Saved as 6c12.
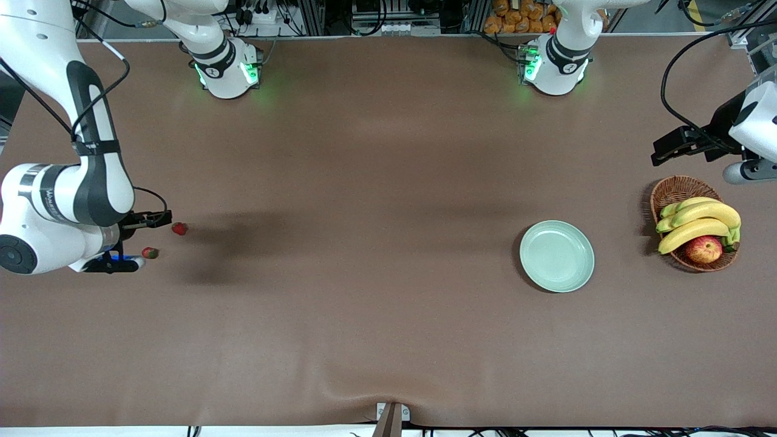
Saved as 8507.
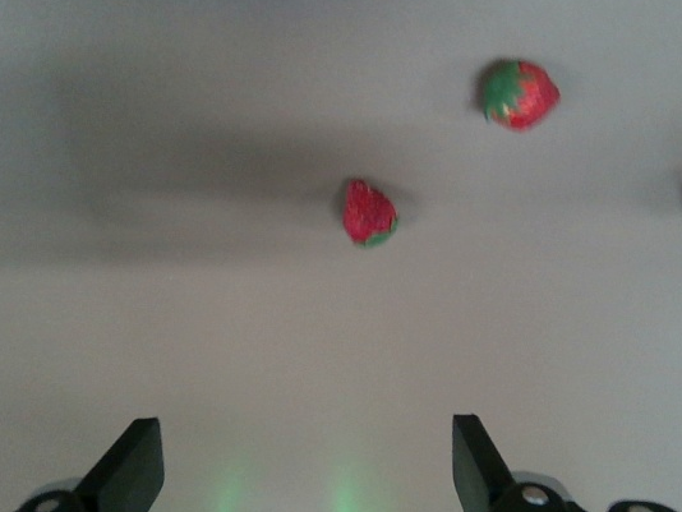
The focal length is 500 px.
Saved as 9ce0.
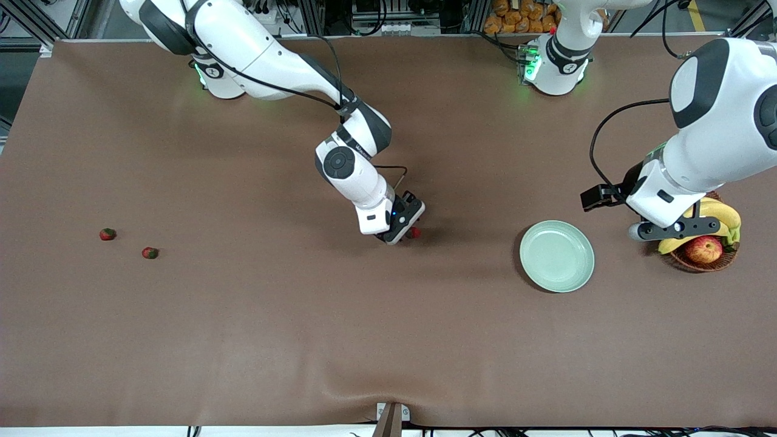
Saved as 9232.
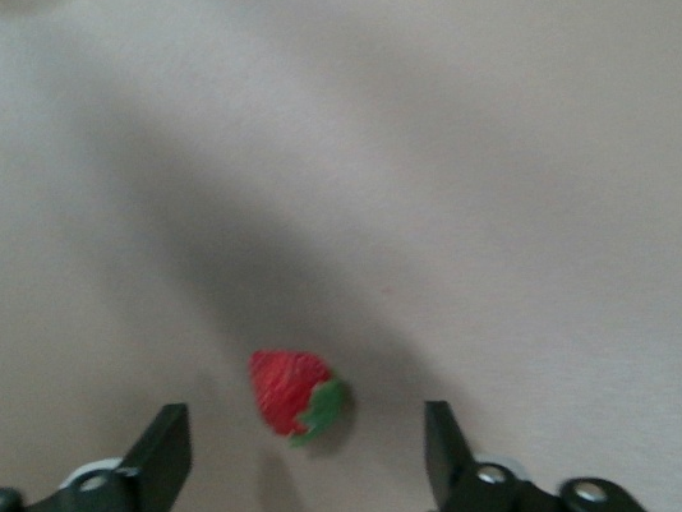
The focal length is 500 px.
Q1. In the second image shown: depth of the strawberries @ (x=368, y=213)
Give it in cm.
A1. 26.9cm.

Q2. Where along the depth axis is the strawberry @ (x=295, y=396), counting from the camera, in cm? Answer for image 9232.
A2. 17.1cm.

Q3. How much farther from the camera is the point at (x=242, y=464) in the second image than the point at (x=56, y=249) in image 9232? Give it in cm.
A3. 24.9cm.

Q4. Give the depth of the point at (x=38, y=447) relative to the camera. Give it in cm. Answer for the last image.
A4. 19.4cm.

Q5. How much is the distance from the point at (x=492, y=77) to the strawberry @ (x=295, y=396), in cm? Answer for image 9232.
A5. 14.2cm.

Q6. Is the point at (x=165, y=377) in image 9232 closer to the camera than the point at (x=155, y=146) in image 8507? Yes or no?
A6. Yes.

